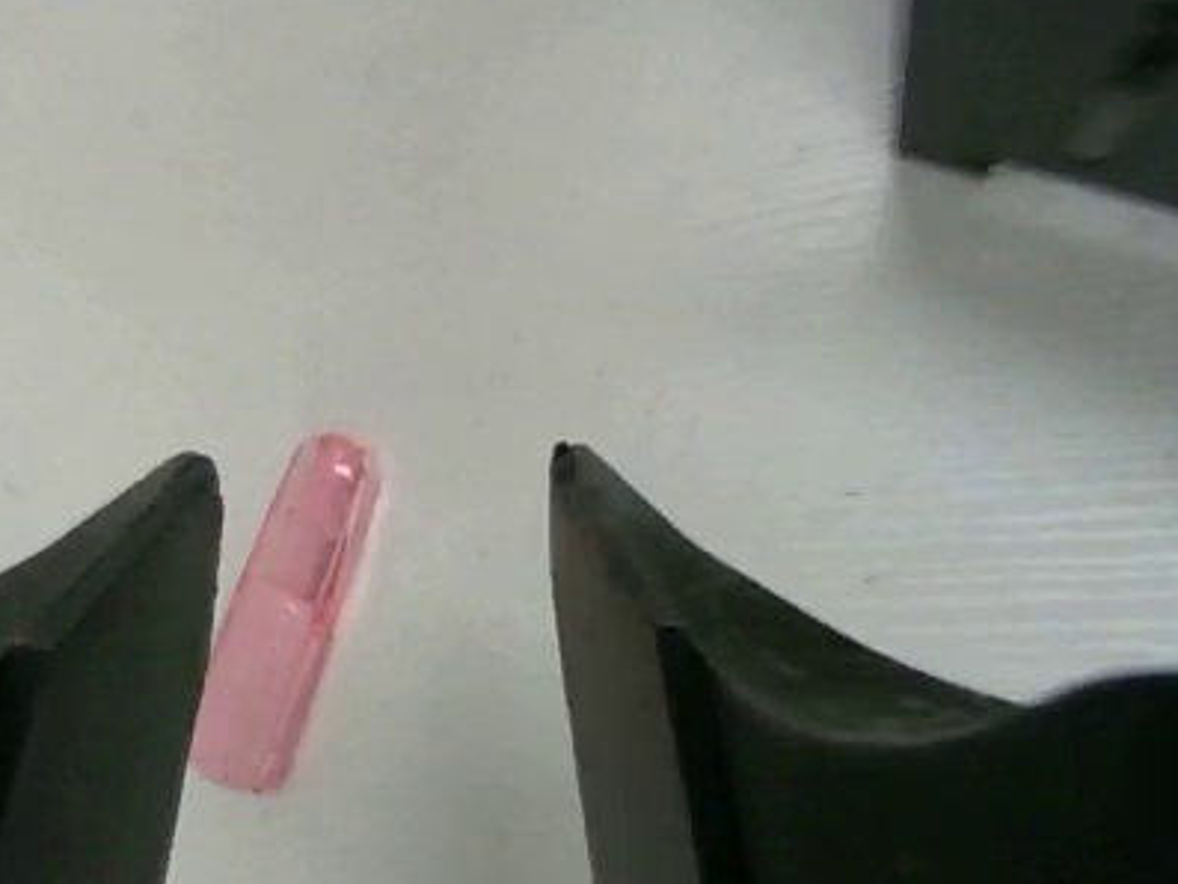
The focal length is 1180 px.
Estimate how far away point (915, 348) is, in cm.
24.1
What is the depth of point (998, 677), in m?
0.228
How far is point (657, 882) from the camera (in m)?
0.082
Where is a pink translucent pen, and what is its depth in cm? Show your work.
Position in the image: (295, 579)
Opposite edges: (226, 785), (342, 436)
Size in the image = sqrt((342 - 226)^2 + (785 - 436)^2) = 368 px
Actual size ≈ 9.0 cm
Distance from the camera = focal length * actual size / size in the image = 1180 * 9.0 / 368 = 28.9 cm
